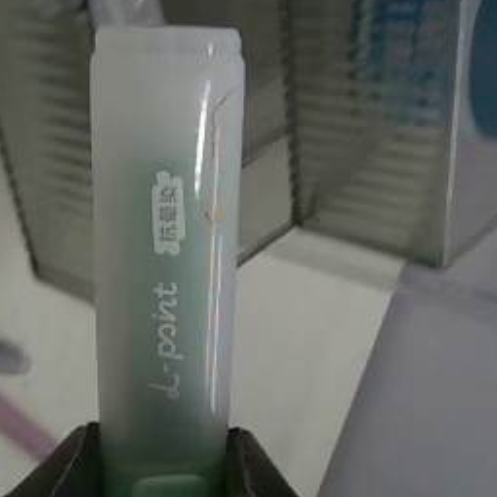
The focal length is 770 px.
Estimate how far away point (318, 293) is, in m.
0.493
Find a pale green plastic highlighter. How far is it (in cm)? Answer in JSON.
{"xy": [166, 82], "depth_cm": 11.1}
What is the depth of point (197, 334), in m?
0.123
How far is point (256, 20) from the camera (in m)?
0.219
